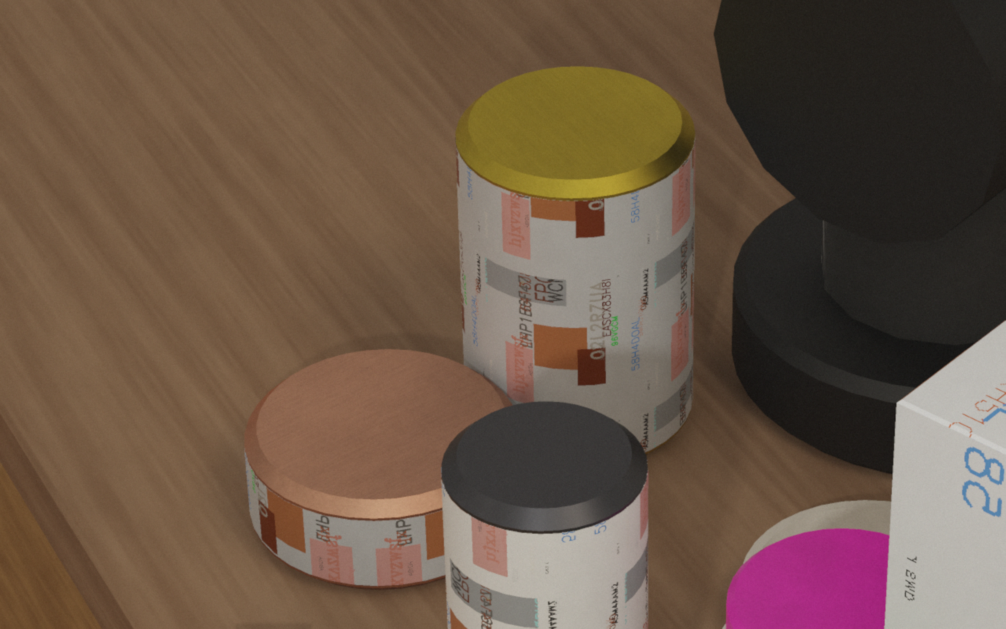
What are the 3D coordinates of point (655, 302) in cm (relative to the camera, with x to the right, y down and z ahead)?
(4.7, -0.4, 104.4)

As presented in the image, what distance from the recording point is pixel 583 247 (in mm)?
1021

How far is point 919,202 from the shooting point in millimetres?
1012

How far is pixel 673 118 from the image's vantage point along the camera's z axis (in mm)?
1039

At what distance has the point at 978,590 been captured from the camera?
2.430 ft

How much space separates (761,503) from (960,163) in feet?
0.439

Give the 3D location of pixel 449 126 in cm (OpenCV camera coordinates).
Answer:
(-2.0, -6.9, 124.6)

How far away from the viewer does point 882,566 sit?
87.3cm

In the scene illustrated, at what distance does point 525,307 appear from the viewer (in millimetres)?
1038

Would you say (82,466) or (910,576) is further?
(82,466)

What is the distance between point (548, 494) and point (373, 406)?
206mm

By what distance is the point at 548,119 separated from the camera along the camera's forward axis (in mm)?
1040

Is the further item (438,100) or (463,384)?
(438,100)

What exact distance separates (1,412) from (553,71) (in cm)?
21.6

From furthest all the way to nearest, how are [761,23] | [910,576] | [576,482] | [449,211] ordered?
[449,211] → [761,23] → [576,482] → [910,576]

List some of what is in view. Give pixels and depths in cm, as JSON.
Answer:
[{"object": "can", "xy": [581, 244], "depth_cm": 102.1}]

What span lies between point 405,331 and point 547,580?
0.975ft

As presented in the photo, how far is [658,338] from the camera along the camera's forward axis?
105.2 cm
